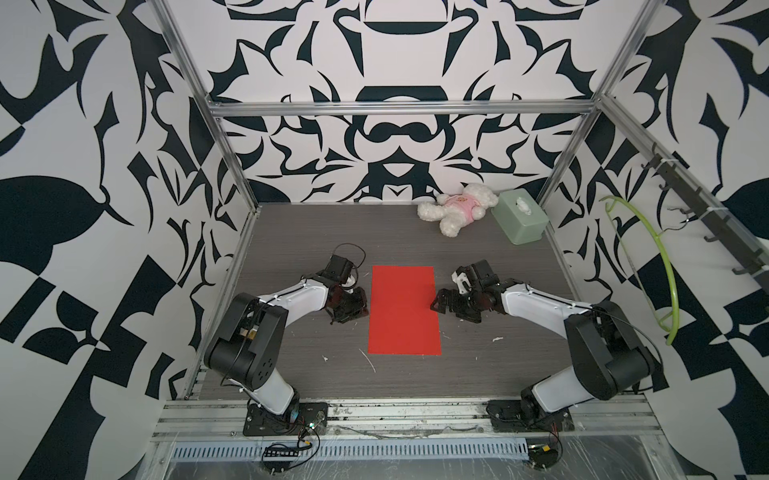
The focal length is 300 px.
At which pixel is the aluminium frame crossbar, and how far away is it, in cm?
(579, 107), 94.5 cm
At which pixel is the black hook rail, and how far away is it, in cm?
(684, 192), 65.5 cm
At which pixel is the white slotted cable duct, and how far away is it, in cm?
(361, 450), 71.7 cm
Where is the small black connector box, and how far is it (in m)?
(540, 454), 0.730 m
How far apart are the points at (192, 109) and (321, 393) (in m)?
0.879
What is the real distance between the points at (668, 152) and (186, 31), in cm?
123.3
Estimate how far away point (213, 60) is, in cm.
83.9
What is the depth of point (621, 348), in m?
0.476
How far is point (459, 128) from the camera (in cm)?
101.9
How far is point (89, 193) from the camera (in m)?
0.573
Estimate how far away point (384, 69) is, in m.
0.866
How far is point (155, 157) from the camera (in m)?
0.746
